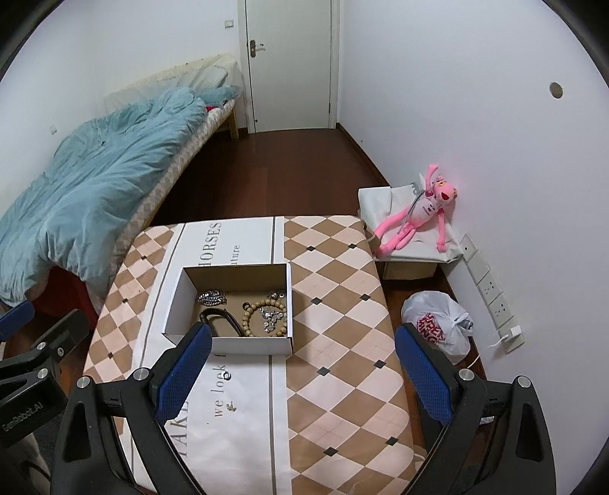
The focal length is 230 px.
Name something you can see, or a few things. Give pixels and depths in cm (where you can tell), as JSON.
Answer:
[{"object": "checkered cloth", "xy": [335, 274], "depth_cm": 42.1}, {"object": "open cardboard box", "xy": [176, 302], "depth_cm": 31.4}, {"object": "small dark ring", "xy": [227, 376]}, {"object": "wooden bead bracelet", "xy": [252, 310]}, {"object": "black band", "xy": [225, 322]}, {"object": "pink plush toy", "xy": [415, 213], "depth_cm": 82.3}]

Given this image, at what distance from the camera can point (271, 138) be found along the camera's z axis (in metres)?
2.061

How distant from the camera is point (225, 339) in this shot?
27.0 cm

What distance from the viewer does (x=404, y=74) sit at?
0.819m

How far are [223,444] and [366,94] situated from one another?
6.165 feet

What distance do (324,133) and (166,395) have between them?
2464 millimetres

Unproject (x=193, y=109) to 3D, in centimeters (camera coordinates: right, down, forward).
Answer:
(-63.1, -86.2, 104.5)

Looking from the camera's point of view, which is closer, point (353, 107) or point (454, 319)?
point (454, 319)

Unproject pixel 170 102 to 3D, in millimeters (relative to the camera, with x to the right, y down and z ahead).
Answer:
(-898, -1066, 1144)

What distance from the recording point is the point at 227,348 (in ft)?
0.986

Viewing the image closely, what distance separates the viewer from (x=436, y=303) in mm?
712

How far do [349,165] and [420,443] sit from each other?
68.07 inches

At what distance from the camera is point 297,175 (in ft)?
5.043

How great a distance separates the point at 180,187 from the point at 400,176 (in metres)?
1.472

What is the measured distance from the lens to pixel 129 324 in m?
0.342

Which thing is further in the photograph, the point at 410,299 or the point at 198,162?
the point at 198,162

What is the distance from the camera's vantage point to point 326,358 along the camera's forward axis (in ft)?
1.050
